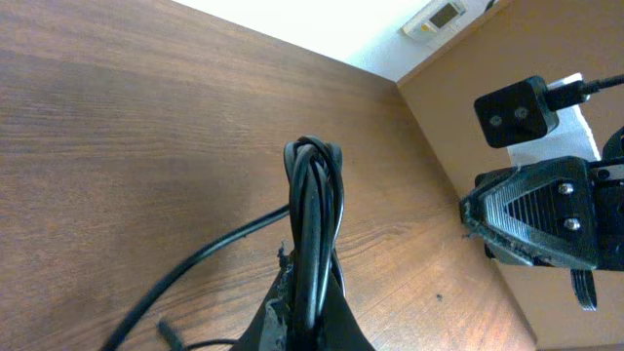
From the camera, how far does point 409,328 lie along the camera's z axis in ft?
1.496

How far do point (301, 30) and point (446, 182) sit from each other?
55.5cm

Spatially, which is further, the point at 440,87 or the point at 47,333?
the point at 440,87

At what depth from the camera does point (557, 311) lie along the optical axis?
2.478 feet

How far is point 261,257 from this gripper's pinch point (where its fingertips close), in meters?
0.256

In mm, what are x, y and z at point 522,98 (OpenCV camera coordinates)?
(142, -52, 213)

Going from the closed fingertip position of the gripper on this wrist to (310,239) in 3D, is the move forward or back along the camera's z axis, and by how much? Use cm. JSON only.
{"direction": "back", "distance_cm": 2.0}

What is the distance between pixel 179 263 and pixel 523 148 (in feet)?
0.955

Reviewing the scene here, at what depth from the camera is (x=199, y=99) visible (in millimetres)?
387

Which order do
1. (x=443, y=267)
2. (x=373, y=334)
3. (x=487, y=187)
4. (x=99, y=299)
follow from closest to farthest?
(x=487, y=187), (x=99, y=299), (x=373, y=334), (x=443, y=267)

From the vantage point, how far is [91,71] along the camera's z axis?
306 millimetres

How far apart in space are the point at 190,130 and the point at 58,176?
0.449 feet

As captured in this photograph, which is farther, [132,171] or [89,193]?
[132,171]

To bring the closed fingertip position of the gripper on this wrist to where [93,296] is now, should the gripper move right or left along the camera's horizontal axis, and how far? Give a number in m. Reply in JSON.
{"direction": "left", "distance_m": 0.157}

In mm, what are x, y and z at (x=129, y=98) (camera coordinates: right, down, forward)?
(-187, -79, 321)

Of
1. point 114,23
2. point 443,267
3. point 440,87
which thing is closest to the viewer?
point 114,23

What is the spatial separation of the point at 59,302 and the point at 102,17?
0.989ft

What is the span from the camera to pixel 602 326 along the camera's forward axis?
703 millimetres

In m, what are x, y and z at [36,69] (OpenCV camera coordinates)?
(-0.241, -0.093, 0.273)

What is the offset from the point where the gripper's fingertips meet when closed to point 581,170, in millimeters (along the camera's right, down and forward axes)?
(158, -37, 87)

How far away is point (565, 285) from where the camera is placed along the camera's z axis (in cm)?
74.4

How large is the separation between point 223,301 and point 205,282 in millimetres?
25

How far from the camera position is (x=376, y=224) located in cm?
52.7

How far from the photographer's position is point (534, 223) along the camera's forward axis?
0.177 meters

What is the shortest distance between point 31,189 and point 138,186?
7.4cm

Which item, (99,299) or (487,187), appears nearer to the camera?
(487,187)

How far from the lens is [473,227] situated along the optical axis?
0.581 feet
